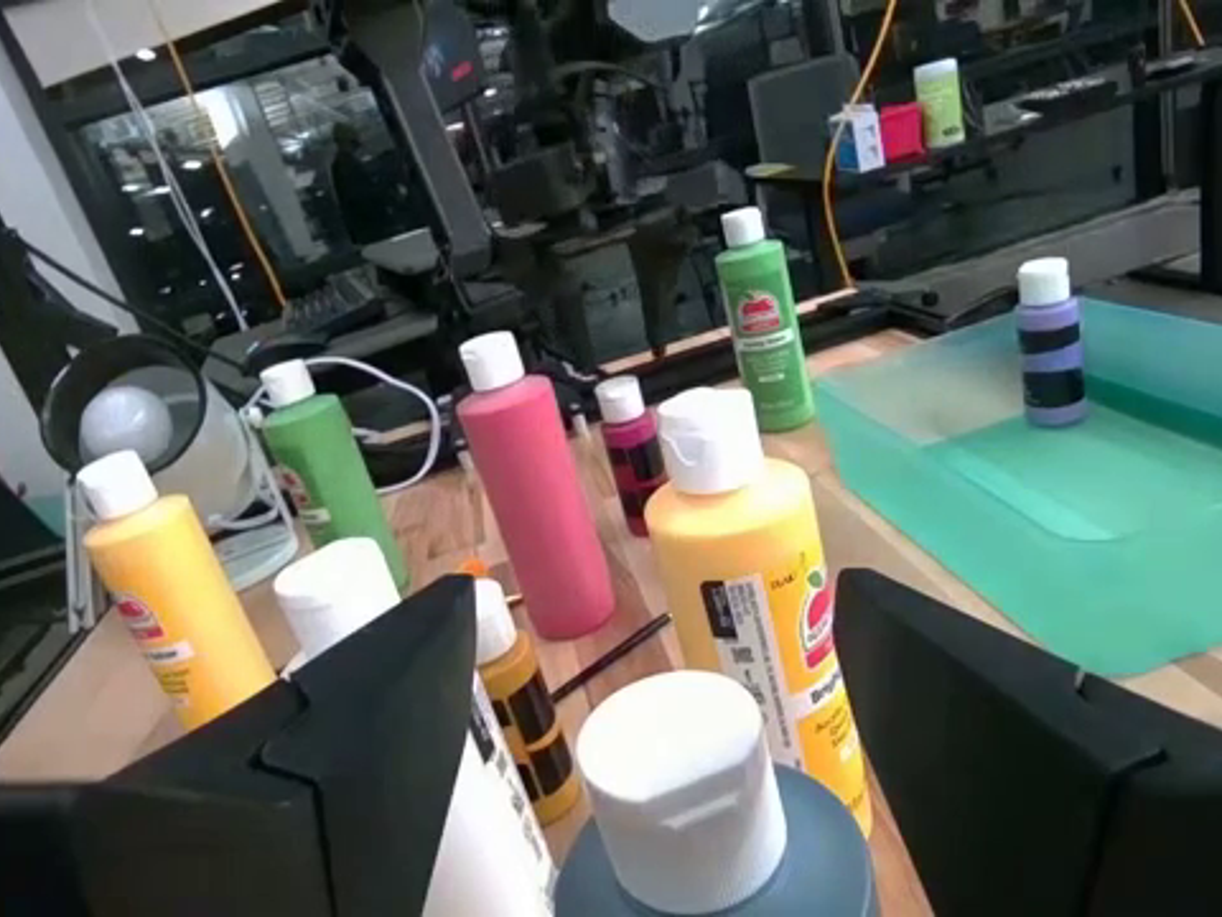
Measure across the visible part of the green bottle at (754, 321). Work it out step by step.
Physical size ≈ 4.7 cm
Edges: (732, 326), (796, 312)
Size in pixels = √((796 − 732)² + (326 − 312)²) = 66 px
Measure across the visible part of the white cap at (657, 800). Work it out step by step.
Physical size ≈ 2.8 cm
Edges: (594, 816), (772, 772)
Size in pixels = √((772 − 594)² + (816 − 772)²) = 183 px
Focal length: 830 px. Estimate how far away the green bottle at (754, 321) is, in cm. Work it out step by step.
Distance from the camera = focal length × physical size ÷ size in pixels = 830 × 4.7 ÷ 66 = 59.1 cm
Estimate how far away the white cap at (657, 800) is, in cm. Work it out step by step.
Distance from the camera = focal length × physical size ÷ size in pixels = 830 × 2.8 ÷ 183 = 12.7 cm
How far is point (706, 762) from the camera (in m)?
0.122
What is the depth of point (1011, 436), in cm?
51.5
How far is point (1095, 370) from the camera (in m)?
0.513
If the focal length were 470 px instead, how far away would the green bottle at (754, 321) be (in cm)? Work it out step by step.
Distance from the camera = focal length × physical size ÷ size in pixels = 470 × 4.7 ÷ 66 = 33.5 cm
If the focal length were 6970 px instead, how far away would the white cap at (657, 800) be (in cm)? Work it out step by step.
Distance from the camera = focal length × physical size ÷ size in pixels = 6970 × 2.8 ÷ 183 = 106.6 cm
